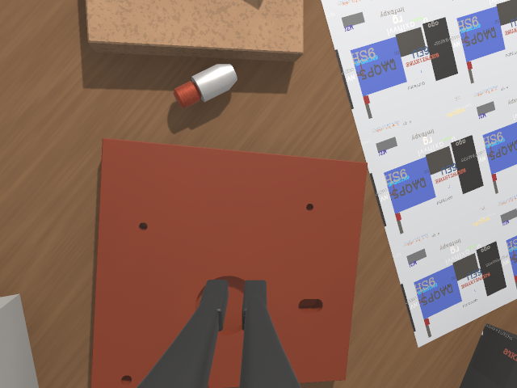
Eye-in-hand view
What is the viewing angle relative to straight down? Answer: 13 deg
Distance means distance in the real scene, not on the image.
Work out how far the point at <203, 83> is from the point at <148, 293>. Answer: 12.6 cm
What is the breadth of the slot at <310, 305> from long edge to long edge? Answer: 0.9 cm
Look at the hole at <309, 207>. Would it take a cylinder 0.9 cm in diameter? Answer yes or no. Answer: no
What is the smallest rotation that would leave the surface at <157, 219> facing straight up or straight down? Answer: 0 deg
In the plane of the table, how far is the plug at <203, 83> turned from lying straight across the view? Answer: 28 deg
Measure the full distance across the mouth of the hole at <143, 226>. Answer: 0.5 cm
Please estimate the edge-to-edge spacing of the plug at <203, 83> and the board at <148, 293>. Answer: 2.2 cm
